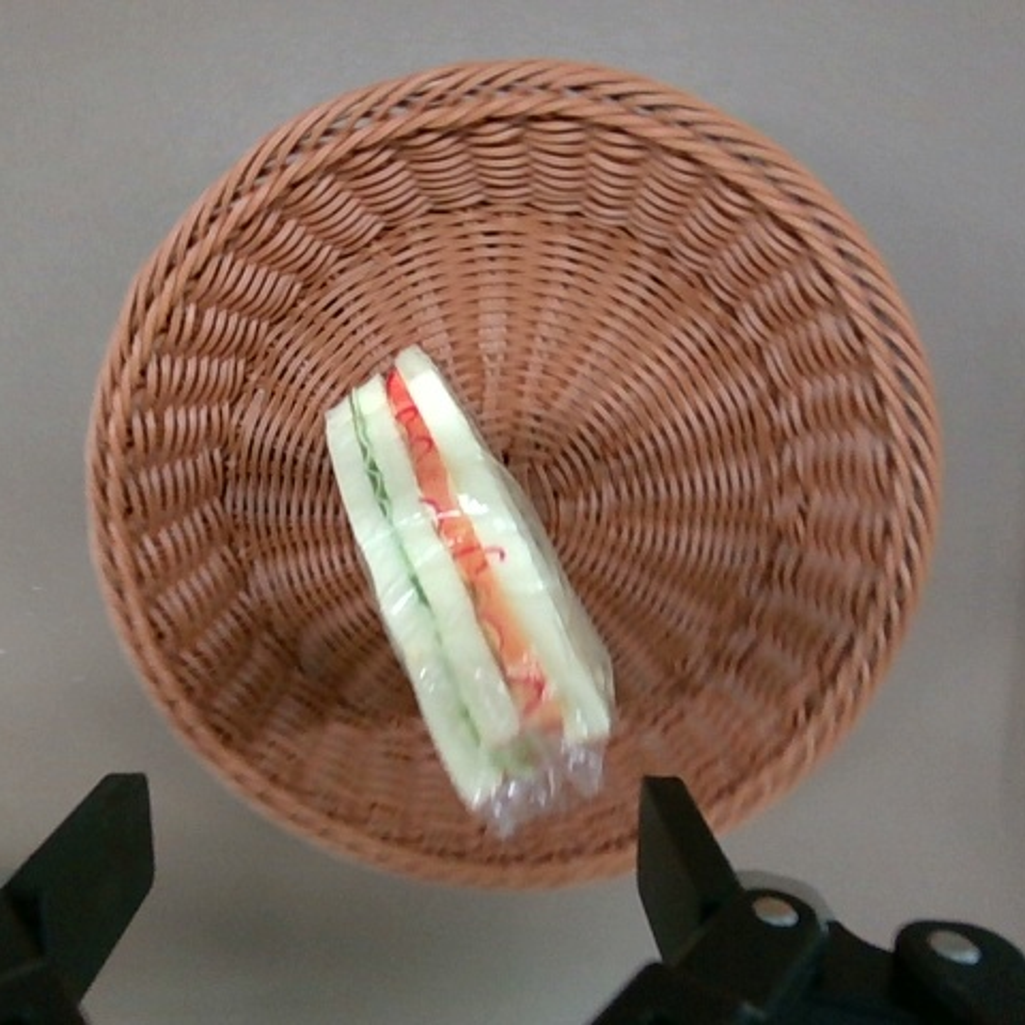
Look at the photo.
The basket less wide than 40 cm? Yes
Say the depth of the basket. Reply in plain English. Around 30.8 cm.
